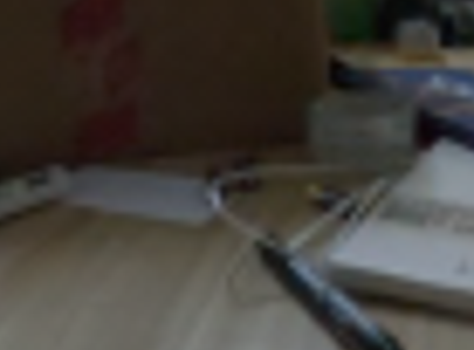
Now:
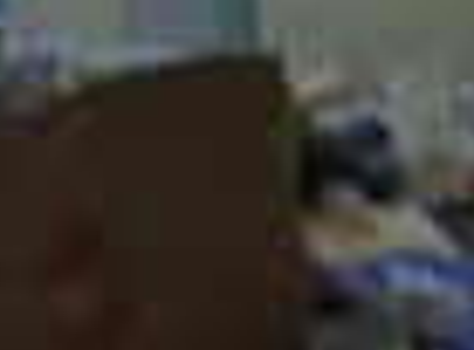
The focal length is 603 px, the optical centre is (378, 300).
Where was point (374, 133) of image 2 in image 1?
out of view
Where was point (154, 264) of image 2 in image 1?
[169, 15]
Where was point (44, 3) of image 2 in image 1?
out of view
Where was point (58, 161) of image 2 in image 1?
out of view
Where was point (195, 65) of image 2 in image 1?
out of view
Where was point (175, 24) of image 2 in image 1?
out of view
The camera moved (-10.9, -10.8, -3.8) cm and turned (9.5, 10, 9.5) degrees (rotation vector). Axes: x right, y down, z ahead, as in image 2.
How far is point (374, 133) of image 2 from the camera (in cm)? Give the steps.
In image 1: out of view, so can't triangulate
Depth ~ 128.1 cm
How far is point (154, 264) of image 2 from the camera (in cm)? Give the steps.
In image 1: (169, 15)
Lens distortion: too large to triangulate
Depth ~ 51.2 cm
